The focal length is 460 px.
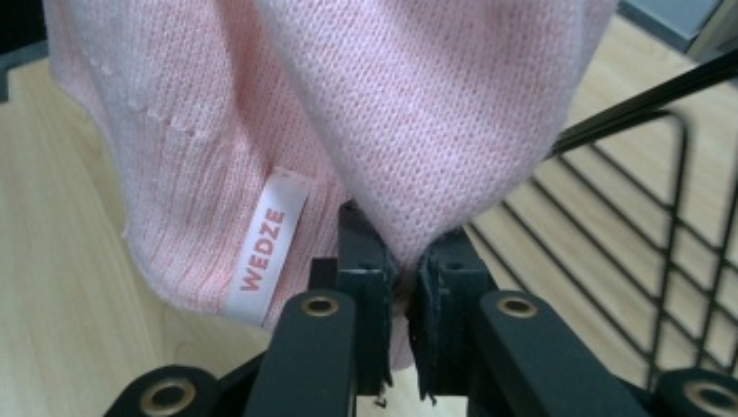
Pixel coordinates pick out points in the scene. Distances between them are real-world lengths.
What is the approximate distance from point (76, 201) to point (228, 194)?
0.848 feet

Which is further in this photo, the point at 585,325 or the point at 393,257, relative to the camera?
the point at 585,325

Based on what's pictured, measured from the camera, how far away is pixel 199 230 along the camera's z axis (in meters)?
0.120

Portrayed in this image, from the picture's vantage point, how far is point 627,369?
26.0 centimetres

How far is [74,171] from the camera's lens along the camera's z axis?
1.072 ft

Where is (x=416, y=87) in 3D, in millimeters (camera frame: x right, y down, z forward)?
(9, -23, 85)

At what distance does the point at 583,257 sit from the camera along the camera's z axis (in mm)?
297

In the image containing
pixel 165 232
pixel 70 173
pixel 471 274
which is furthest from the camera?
pixel 70 173

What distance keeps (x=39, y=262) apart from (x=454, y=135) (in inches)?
12.12

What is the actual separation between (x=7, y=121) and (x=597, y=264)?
44.9cm

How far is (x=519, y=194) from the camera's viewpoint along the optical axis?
0.323m

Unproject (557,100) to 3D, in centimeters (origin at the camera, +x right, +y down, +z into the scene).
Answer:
(3.4, -2.0, 8.3)

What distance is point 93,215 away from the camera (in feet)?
1.006

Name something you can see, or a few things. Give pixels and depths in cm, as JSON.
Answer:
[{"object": "white label reading WEDZE", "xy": [266, 245], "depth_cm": 12.0}, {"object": "rack", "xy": [688, 236], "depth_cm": 30.7}, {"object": "fabric", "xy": [403, 268], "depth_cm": 9.4}]

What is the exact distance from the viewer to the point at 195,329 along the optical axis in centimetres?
26.7

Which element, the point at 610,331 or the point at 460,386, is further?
the point at 610,331

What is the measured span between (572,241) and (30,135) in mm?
406

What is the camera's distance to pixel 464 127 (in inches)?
3.39
